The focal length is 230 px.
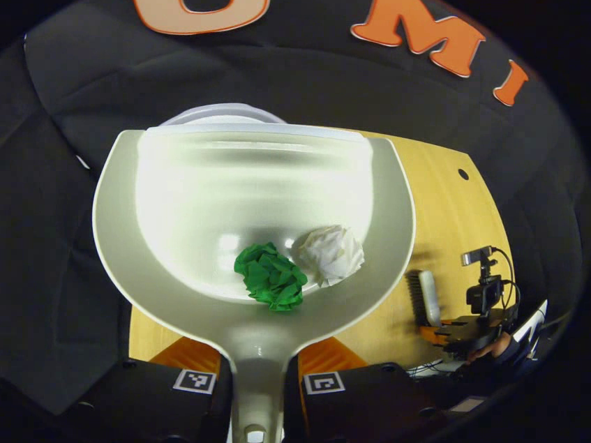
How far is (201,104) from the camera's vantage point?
36.1cm

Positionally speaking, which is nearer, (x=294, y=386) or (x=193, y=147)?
(x=294, y=386)

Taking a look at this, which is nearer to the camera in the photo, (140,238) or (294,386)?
(294,386)

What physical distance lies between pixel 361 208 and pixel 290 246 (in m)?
0.066

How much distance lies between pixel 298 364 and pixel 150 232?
139 mm

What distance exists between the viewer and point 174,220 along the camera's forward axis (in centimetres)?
14.5

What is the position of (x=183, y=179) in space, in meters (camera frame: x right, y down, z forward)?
(-0.082, -0.036, 0.148)

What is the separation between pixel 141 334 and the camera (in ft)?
0.977

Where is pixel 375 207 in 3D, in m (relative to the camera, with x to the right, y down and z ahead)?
(0.065, -0.013, 0.172)

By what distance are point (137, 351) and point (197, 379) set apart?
1.317 ft

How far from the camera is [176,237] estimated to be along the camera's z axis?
0.143 metres

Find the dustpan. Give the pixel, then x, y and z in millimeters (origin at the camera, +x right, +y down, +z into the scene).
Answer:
(117, 200), at (-121, -17, 117)

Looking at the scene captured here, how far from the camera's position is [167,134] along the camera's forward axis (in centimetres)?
13.6

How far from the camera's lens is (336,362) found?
8.5cm

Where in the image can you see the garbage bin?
(222, 113)

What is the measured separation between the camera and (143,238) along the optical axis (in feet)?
0.437

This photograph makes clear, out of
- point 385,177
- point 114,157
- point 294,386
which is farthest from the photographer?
point 385,177

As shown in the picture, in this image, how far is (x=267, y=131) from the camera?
0.149m

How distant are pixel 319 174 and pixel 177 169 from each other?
108mm
